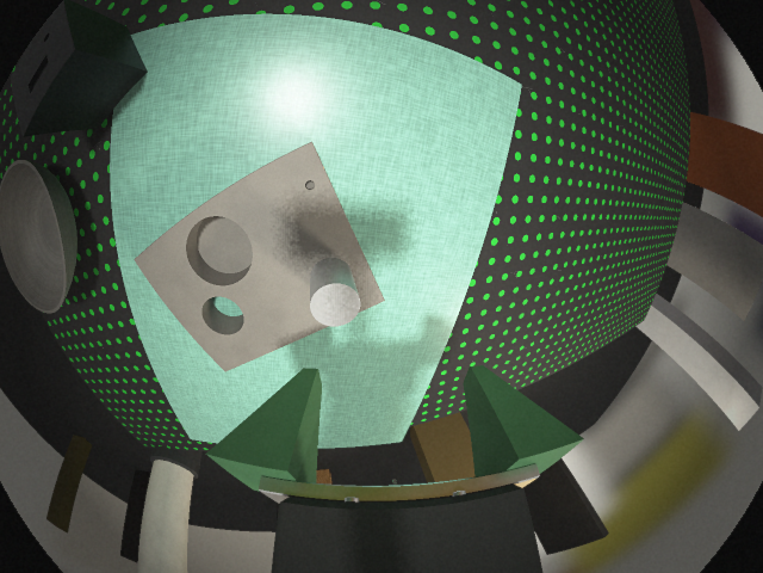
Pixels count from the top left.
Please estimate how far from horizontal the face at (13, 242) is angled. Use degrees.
64
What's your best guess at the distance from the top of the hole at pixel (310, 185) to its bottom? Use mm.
4
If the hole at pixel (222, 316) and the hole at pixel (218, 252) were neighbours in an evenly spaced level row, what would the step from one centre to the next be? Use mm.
49
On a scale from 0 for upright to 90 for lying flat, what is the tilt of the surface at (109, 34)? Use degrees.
0
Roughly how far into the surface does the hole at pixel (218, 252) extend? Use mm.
19
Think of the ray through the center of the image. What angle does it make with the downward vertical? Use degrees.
32
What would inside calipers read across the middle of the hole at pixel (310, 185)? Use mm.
6
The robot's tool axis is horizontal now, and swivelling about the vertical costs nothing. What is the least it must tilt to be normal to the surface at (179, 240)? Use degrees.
89
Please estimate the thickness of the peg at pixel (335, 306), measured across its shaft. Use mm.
28
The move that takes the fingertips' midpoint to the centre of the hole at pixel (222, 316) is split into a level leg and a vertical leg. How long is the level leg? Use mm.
105
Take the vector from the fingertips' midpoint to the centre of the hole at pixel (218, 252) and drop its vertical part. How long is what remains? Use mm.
104
